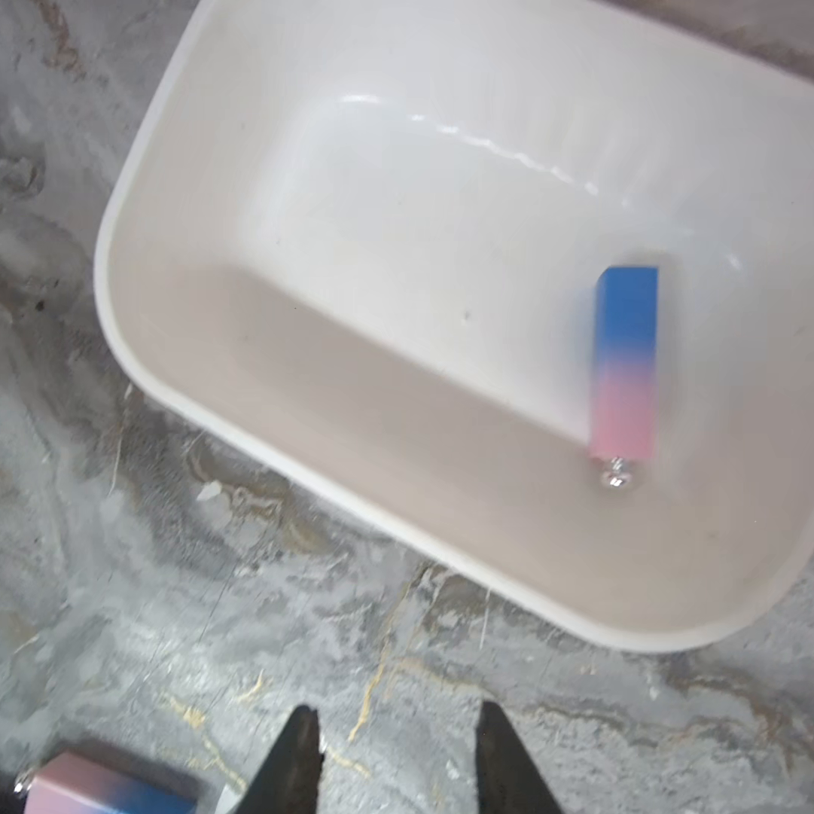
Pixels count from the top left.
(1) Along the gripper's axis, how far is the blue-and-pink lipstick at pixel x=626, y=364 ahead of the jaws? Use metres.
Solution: 0.124 metres
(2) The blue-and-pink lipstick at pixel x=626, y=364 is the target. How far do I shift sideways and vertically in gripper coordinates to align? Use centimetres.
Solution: right 8.5 centimetres, up 2.8 centimetres
